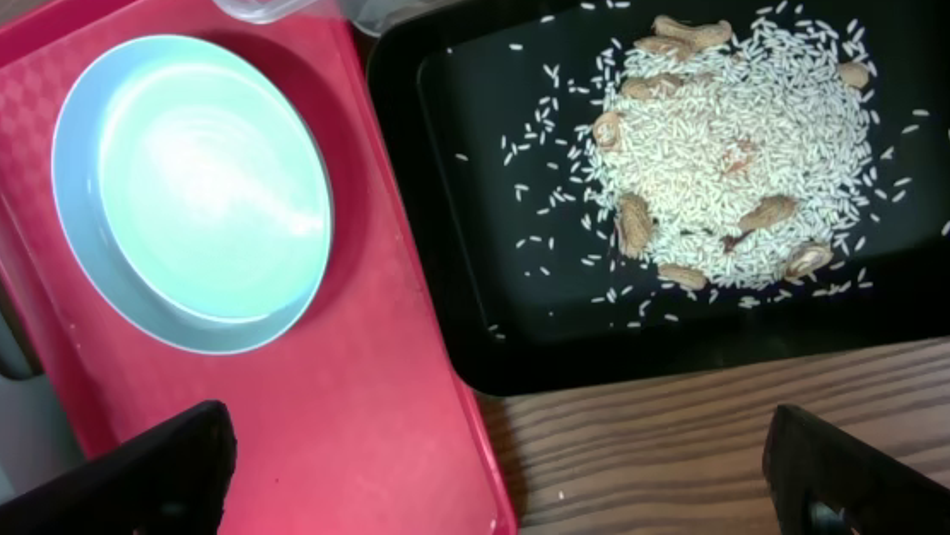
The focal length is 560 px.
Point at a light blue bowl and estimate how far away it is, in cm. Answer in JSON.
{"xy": [190, 183], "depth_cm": 33.2}
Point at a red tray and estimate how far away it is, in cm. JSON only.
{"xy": [364, 452], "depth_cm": 35.3}
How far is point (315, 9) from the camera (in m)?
0.21
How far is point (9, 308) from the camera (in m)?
0.39
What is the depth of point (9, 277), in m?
0.37
